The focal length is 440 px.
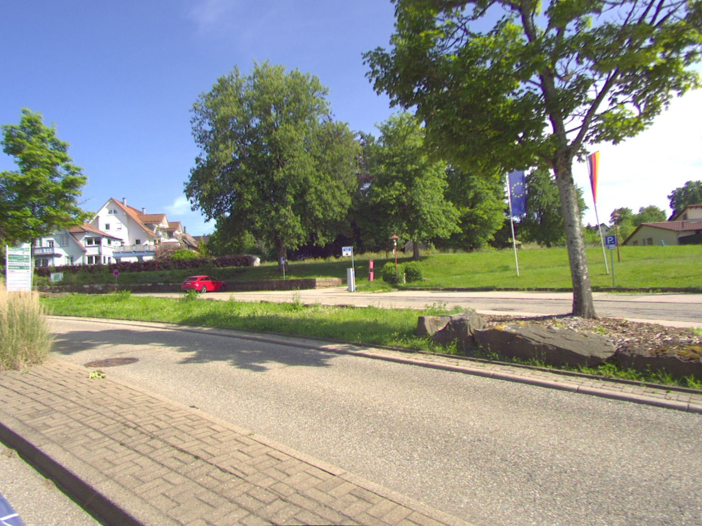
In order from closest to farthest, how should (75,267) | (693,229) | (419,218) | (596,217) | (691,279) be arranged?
(691,279) < (596,217) < (419,218) < (75,267) < (693,229)

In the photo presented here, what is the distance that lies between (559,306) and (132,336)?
1518 centimetres

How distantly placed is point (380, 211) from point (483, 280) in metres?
11.1

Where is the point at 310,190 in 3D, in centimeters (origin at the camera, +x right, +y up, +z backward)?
(-343, 601, -3685)

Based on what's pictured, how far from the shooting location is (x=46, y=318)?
6.13m

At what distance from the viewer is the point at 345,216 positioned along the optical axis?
3900 centimetres

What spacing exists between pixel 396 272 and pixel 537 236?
51.5 metres

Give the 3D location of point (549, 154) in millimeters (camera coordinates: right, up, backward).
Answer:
(3441, 1850, -7903)

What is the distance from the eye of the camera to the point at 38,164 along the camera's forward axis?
22016 mm

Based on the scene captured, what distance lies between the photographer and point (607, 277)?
26.5 metres

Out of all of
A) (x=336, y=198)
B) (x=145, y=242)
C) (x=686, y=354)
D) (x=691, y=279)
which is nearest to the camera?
(x=686, y=354)

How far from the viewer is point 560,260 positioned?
135 ft

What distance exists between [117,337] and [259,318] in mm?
3367

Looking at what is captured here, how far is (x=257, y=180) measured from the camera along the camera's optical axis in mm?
36975

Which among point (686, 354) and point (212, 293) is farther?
point (212, 293)

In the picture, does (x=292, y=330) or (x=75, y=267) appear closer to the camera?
(x=292, y=330)

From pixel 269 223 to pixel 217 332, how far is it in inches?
1243

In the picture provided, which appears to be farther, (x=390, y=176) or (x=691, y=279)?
(x=390, y=176)

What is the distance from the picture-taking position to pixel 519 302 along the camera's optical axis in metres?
20.0

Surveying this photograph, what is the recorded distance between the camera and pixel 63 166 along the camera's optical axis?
75.3ft

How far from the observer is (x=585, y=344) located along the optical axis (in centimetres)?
607

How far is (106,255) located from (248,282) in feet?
110

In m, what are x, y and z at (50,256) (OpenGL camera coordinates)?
(-41.36, 0.84, -57.49)
